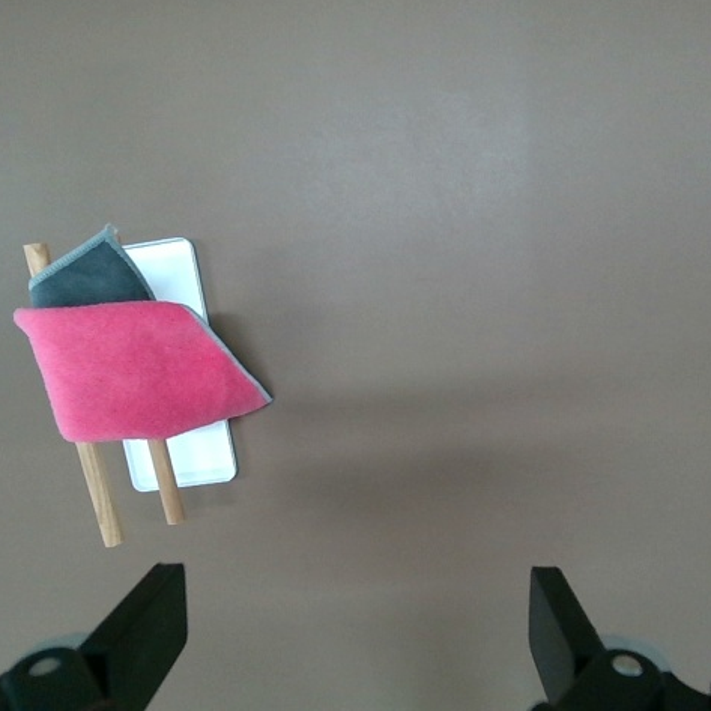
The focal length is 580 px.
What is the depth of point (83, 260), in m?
0.432
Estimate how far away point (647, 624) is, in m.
0.601
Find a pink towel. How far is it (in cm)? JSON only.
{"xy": [139, 369], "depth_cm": 45.0}
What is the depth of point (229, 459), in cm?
58.2
